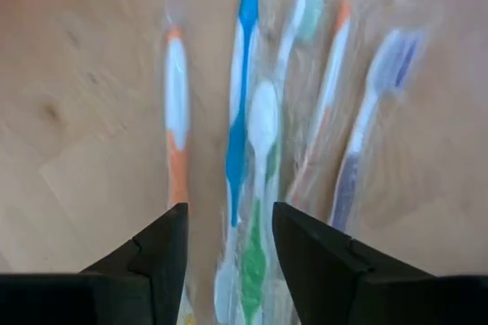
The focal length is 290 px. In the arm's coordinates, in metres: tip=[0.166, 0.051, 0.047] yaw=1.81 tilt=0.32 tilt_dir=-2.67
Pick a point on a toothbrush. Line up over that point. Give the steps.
Toothbrush: at (395, 55)
Going straight down, the gripper lands at: (227, 195)
Error right in the picture ≈ 0.083 m
Error up in the picture ≈ 0.070 m
Picture right, in the arm's axes = (cos(yaw), sin(yaw)) = (cos(1.81), sin(1.81)) = (-0.237, 0.972)
Picture up, in the arm's axes = (-sin(yaw), cos(yaw)) = (-0.972, -0.237)
Move = error right × picture right + error up × picture up = 0.083 × (-0.237, 0.972) + 0.070 × (-0.972, -0.237) = (-0.088, 0.064) m
New position = tip + move = (0.166, 0.051) + (-0.088, 0.064) = (0.078, 0.115) m
Length of the move = √((-0.088)² + 0.064²) = 0.109 m
Lined up before moving (within 0.02 m)? 0.109 ≥ 0.02, so no
